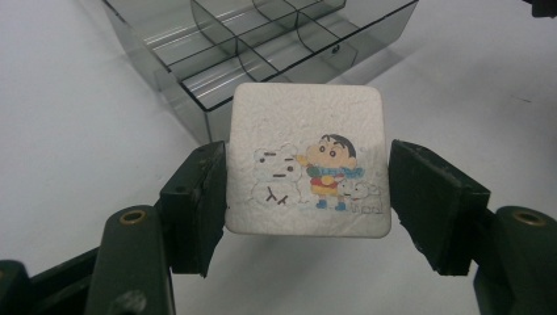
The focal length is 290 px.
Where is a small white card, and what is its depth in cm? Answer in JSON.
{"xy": [308, 184], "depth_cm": 9.0}
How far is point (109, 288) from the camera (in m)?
0.046
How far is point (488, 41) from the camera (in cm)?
26.3
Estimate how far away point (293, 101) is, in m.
0.098
